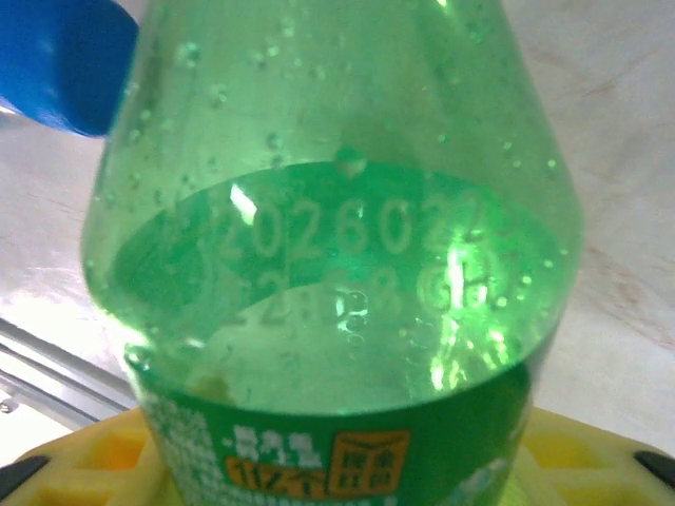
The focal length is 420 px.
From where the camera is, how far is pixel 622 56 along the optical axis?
0.256 feet

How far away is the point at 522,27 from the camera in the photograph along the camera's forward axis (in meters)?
0.082

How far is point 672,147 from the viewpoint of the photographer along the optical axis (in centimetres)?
8.2

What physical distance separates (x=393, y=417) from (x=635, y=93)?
7.9 cm

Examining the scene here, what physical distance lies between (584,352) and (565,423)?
0.160ft

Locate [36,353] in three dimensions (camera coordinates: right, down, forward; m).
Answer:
(-0.171, 0.057, 0.237)

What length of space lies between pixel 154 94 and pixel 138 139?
1.6cm

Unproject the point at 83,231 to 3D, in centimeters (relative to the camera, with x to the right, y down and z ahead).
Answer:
(-9.9, -0.9, 16.3)

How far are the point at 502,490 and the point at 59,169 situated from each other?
0.169 meters

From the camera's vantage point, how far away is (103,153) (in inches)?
5.44

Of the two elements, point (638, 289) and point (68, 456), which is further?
point (638, 289)

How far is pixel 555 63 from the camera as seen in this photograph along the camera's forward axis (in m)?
0.082

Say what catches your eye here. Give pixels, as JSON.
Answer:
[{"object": "green bottle", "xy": [338, 265]}]

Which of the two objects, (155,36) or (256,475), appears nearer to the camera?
(256,475)

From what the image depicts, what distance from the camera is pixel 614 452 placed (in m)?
0.062

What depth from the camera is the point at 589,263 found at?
3.91 inches

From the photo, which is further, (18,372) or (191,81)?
(18,372)

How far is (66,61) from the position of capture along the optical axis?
8.0 cm
